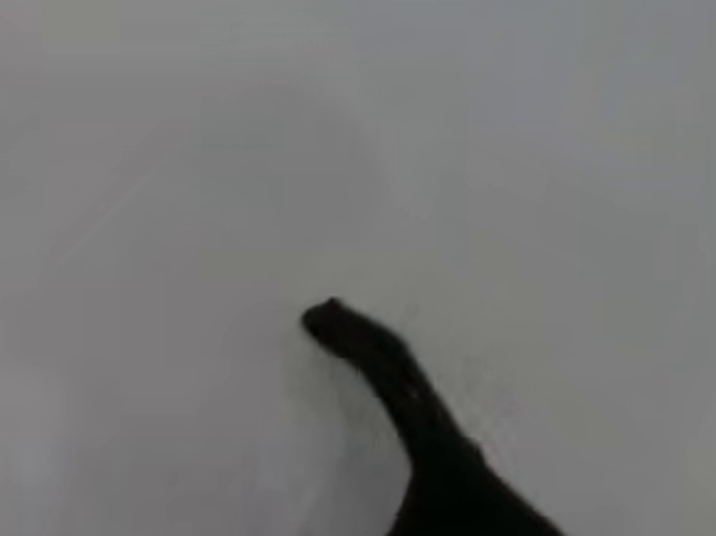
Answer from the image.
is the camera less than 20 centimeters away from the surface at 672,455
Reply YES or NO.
NO

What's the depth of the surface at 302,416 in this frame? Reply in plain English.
Somewhere near 26.0 centimeters.

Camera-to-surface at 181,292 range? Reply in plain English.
It's 26.9 centimeters away.

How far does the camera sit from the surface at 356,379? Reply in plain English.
It's 26.5 centimeters away.

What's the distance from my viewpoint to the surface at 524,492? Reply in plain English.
Maybe 25.8 centimeters.

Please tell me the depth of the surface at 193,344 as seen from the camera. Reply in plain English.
Maybe 26.4 centimeters.

